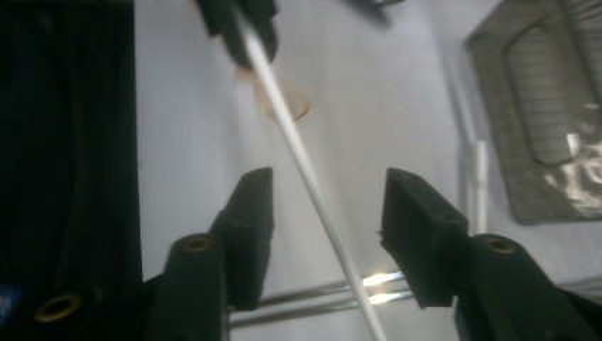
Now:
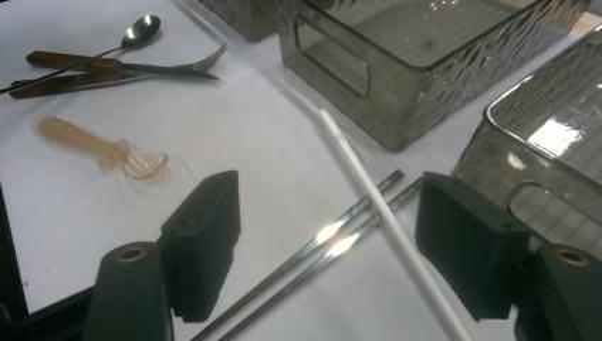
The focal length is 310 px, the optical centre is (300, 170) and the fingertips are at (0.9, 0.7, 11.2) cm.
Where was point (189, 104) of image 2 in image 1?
[346, 40]
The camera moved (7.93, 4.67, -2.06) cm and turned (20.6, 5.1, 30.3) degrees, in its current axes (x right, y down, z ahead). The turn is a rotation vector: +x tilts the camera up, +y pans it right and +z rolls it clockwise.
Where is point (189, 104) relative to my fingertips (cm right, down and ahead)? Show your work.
Same point in image 1: (346, 40)
Lens distortion: small
With the camera's turn undone = (346, 40) rotated by (-20.6, -5.1, -30.3) degrees = (278, 156)
Shift in x = 278 - 189 = 89 px
Pixels from centre = 278 - 300 = -22 px
Depth = (focal length * move right - pixels from centre * move ahead) / shift = (310 * 7.93 - (-22) * (-2.06)) / 89 = (2458.3 - 45.32) / 89 = 2412.98 / 89 = 27.1 cm
Right of the camera = (x - centre x) * depth / focal length = (189 - 300) * 27.1 / 310 = -9.7 cm
Down from the camera = (y - centre y) * depth / focal length = (104 - 170) * 27.1 / 310 = -5.8 cm
Offset = (right, down, depth) - fingertips = (-9.7, -5.8, 27.1) - (0.9, 0.7, 11.2) = (-10.6, -6.5, 15.9) cm
Between the fingers? no
